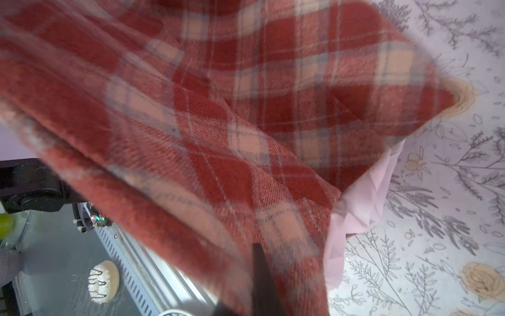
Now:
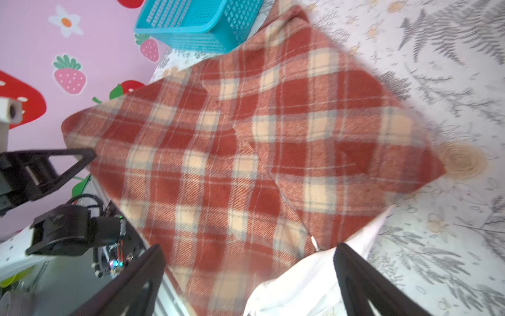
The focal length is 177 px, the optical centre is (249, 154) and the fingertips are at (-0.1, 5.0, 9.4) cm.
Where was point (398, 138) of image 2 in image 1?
[396, 77]
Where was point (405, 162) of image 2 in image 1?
[403, 103]
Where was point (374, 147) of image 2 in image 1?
[370, 89]
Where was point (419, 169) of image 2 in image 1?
[418, 108]
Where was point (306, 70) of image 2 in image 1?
[293, 7]
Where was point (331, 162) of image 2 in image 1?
[321, 111]
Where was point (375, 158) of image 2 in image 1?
[371, 101]
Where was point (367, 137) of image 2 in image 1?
[362, 78]
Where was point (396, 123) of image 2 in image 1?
[394, 60]
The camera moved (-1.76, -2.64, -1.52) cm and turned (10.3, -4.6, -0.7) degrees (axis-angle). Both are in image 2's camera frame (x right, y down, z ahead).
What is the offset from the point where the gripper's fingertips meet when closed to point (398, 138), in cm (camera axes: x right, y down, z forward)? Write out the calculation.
In image 1: (396, 77)
Lens distortion: small, but non-square pixels can throw off triangulation
Depth ≈ 19.2 cm
Right of the camera = (x − centre x) × depth ÷ focal length = (398 − 249) × 19.2 ÷ 177 = 16.2 cm
Down from the camera = (y − centre y) × depth ÷ focal length = (138 − 154) × 19.2 ÷ 177 = -1.7 cm
From the fingertips = (right, down, depth) − fingertips = (16.2, -1.7, 19.2) − (-0.1, 5.0, 9.4) = (16.3, -6.7, 9.8) cm
Between the fingers? no
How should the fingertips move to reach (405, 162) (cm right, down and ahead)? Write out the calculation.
In image 1: (403, 103)
Lens distortion: small, but non-square pixels can throw off triangulation
Depth ≈ 18.1 cm
Right of the camera = (x − centre x) × depth ÷ focal length = (405 − 249) × 18.1 ÷ 177 = 16.0 cm
Down from the camera = (y − centre y) × depth ÷ focal length = (162 − 154) × 18.1 ÷ 177 = 0.8 cm
From the fingertips = (right, down, depth) − fingertips = (16.0, 0.8, 18.1) − (-0.1, 5.0, 9.4) = (16.1, -4.2, 8.7) cm
Between the fingers? no
